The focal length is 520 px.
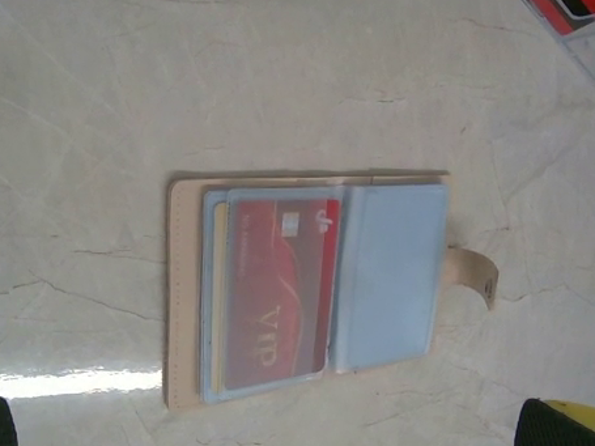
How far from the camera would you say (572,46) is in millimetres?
313

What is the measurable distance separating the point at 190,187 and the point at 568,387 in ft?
1.140

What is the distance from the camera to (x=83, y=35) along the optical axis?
0.176m

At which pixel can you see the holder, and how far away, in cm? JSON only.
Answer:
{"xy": [392, 271], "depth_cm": 26.8}

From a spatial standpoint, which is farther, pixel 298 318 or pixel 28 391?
pixel 298 318

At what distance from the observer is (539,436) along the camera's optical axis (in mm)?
88

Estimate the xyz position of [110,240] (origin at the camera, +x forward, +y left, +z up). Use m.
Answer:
(0.195, 0.073, -0.007)

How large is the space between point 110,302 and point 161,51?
0.328 ft

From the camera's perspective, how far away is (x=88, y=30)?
17.6 cm

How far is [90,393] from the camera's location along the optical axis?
0.668ft

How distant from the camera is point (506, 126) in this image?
301 millimetres

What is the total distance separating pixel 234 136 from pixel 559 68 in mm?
213

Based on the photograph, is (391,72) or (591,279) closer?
(391,72)

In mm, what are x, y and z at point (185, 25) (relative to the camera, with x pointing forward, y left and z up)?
(194, 43, 75)

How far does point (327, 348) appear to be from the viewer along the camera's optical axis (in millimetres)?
254

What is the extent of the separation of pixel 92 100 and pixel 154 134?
0.026 m

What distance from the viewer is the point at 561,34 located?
11.99 inches

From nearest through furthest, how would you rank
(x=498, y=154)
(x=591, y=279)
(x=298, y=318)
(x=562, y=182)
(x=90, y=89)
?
(x=90, y=89) < (x=298, y=318) < (x=498, y=154) < (x=562, y=182) < (x=591, y=279)

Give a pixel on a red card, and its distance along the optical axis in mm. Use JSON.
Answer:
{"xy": [275, 297], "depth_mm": 232}
